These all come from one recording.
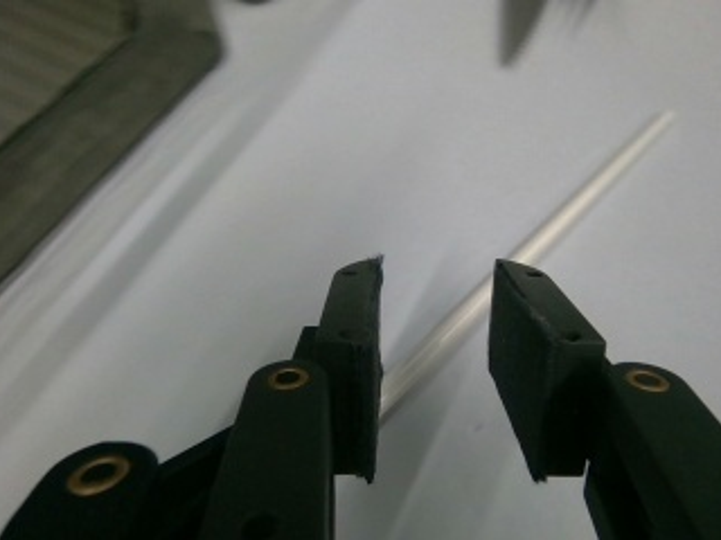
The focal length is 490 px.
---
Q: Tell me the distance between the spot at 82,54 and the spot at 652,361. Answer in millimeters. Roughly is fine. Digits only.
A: 219
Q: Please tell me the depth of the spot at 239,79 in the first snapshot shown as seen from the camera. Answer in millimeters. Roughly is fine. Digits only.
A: 183
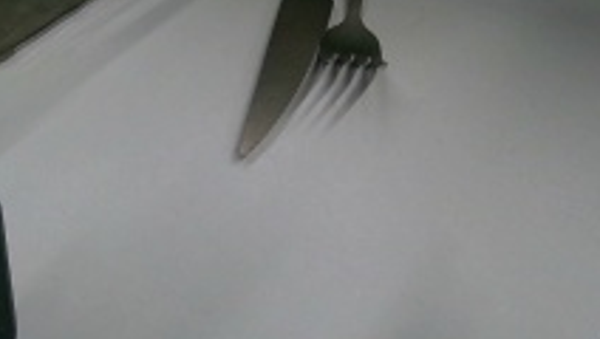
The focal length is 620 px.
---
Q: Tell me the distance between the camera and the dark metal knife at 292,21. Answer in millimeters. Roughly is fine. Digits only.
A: 249
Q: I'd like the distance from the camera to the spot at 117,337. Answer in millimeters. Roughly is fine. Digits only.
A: 152
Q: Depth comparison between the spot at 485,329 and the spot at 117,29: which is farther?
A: spot at 117,29
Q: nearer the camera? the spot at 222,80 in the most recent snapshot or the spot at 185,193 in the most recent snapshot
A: spot at 185,193 in the most recent snapshot
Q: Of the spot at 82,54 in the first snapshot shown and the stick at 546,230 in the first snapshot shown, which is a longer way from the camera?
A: spot at 82,54 in the first snapshot shown
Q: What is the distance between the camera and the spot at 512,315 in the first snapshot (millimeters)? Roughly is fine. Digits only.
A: 88
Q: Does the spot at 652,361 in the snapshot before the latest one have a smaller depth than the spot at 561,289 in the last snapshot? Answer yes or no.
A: yes
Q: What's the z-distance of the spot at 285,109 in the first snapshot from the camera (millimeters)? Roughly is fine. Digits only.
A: 177
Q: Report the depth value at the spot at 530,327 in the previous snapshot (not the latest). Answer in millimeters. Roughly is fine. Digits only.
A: 79
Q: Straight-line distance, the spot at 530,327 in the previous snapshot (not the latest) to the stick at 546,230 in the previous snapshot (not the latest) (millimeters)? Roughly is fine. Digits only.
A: 82
